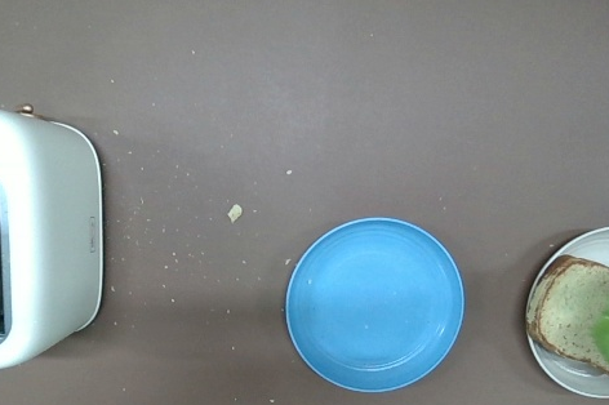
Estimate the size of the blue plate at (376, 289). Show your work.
Actual size: about 19.6 cm
Edges: (287, 305), (463, 305)
Size in pixels = 463 - 287 = 176 px
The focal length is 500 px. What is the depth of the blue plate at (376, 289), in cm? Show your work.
Depth = focal length * actual size / size in pixels = 500 * 19.6 / 176 = 55.7 cm
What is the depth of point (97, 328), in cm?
58.1
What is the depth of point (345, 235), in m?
0.556
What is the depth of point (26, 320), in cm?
41.7
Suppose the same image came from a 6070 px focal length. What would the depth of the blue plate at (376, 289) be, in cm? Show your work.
Depth = focal length * actual size / size in pixels = 6070 * 19.6 / 176 = 676.0 cm
